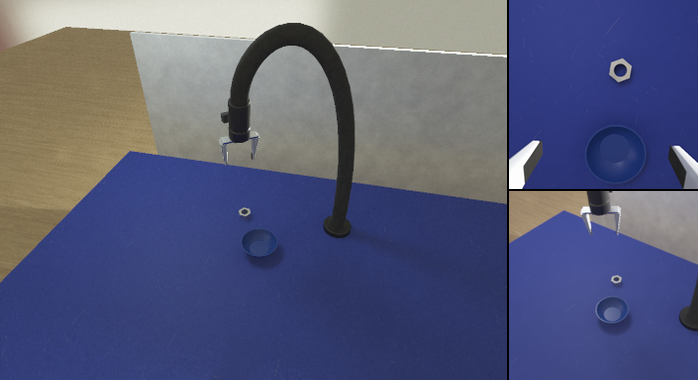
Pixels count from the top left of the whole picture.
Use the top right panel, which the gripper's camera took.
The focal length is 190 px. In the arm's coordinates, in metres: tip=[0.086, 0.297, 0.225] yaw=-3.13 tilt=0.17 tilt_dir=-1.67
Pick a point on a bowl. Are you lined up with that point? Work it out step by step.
Bowl: pixel (615, 154)
Where the gripper would land: (605, 96)
Error right in the picture ≈ 0.026 m
Error up in the picture ≈ -0.116 m
Picture right, in the arm's axes = (cos(yaw), sin(yaw)) = (cos(-3.13), sin(-3.13)) = (-1.000, -0.012)
Picture up, in the arm's axes = (-sin(yaw), cos(yaw)) = (0.012, -1.000)
Move = error right × picture right + error up × picture up = 0.026 × (-1.000, -0.012) + (-0.116) × (0.012, -1.000) = (-0.027, 0.116) m
Goal = tip + move = (0.086, 0.297) + (-0.027, 0.116) = (0.059, 0.413) m
Length of the move = √((-0.027)² + 0.116²) = 0.119 m
Lined up (within 0.02 m)? 0.119 ≥ 0.02, so no
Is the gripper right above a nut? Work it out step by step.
Nut: pixel (628, 69)
Where the gripper would land: (605, 96)
Error right in the picture ≈ 0.040 m
Error up in the picture ≈ 0.054 m
Picture right, in the arm's axes = (cos(yaw), sin(yaw)) = (cos(-3.13), sin(-3.13)) = (-1.000, -0.012)
Picture up, in the arm's axes = (-sin(yaw), cos(yaw)) = (0.012, -1.000)
Move = error right × picture right + error up × picture up = 0.040 × (-1.000, -0.012) + 0.054 × (0.012, -1.000) = (-0.039, -0.054) m
Goal = tip + move = (0.086, 0.297) + (-0.039, -0.054) = (0.047, 0.243) m
Length of the move = √((-0.039)² + (-0.054)²) = 0.067 m
Lined up (within 0.02 m)? 0.067 ≥ 0.02, so no
